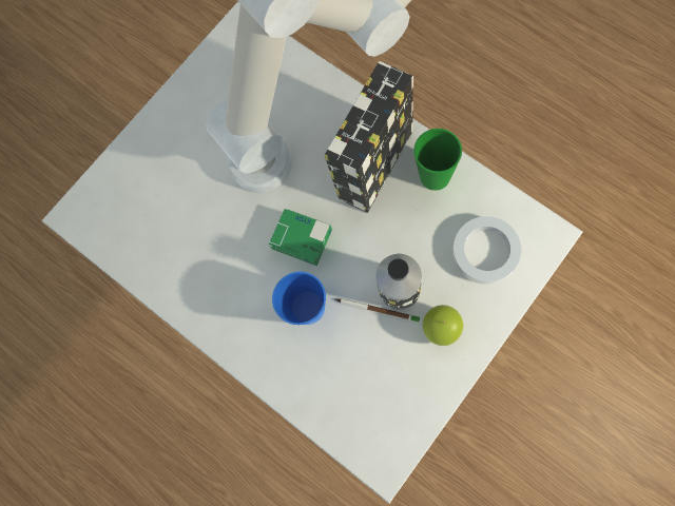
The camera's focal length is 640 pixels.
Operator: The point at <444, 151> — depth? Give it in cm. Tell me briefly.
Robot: That's 106.4 cm.
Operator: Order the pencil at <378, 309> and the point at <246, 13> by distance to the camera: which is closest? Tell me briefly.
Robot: The point at <246, 13> is the nearer one.
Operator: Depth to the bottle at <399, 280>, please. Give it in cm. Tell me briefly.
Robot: Maybe 92.9 cm.
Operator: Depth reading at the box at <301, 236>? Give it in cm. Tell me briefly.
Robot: I'd estimate 107.6 cm.
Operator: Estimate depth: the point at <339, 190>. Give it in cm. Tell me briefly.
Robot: The point at <339, 190> sits about 106.2 cm away.
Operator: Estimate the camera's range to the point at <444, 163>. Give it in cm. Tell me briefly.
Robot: About 110.1 cm.
